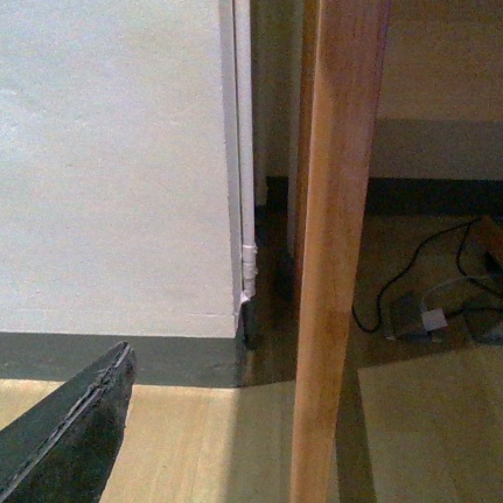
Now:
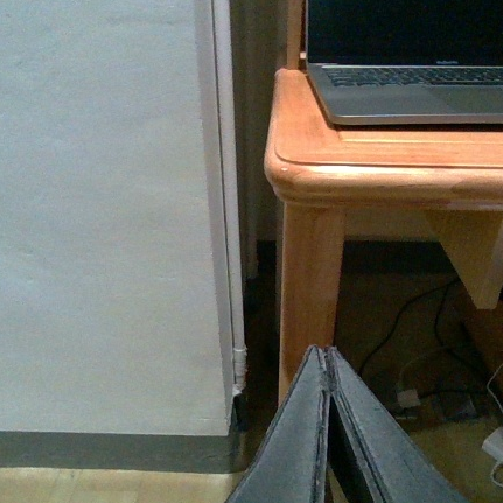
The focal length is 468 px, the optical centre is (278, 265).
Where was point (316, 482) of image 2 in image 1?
on the gripper
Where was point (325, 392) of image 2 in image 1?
on the gripper
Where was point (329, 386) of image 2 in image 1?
on the gripper
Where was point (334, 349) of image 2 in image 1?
on the gripper
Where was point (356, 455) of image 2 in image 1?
on the gripper
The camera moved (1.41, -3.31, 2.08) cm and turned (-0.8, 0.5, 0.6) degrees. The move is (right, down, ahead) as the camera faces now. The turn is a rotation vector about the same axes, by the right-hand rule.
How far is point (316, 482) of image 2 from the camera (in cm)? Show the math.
In image 1: it moves with the camera, so can't triangulate
Estimated depth ≈ 6.4 cm
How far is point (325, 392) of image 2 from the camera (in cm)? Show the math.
In image 1: it moves with the camera, so can't triangulate
Estimated depth ≈ 8.3 cm
